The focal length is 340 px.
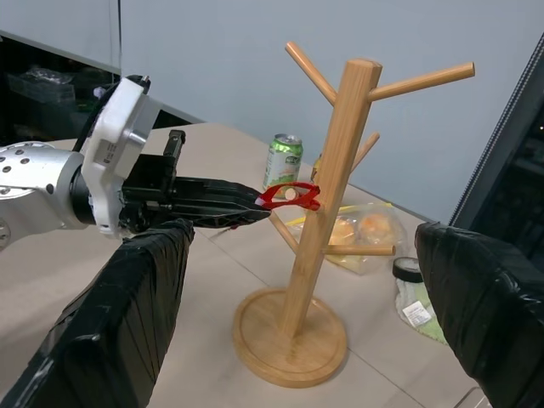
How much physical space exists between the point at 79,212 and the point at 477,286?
253 millimetres

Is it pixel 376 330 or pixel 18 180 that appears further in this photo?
pixel 376 330

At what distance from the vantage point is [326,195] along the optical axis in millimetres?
271

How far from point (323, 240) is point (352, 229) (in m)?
0.231

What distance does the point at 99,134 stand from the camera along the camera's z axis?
0.188 m

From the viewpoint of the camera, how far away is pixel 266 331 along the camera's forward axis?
359 millimetres

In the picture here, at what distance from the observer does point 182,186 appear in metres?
0.249

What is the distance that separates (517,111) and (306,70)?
61.7 cm

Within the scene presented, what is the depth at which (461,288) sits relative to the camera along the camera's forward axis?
76 mm

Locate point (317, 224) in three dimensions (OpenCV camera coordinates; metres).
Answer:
(0.044, 0.019, 0.289)

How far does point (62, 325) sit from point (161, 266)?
2.3 centimetres

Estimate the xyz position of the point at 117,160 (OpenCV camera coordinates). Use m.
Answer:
(-0.090, -0.026, 0.203)

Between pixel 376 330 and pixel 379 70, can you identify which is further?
pixel 376 330

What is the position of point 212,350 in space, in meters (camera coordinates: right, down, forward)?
(-0.056, 0.152, 0.344)

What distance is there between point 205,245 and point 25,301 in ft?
0.717

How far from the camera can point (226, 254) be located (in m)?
0.477

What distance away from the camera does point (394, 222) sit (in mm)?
550

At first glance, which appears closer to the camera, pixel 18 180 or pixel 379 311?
pixel 18 180

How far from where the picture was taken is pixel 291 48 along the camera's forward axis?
256 millimetres

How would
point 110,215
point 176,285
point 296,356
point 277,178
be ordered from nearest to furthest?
1. point 176,285
2. point 110,215
3. point 296,356
4. point 277,178

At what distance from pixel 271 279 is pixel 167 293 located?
37.7 centimetres

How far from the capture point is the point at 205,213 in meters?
0.241

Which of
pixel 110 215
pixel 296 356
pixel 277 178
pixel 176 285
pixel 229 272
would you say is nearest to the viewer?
pixel 176 285
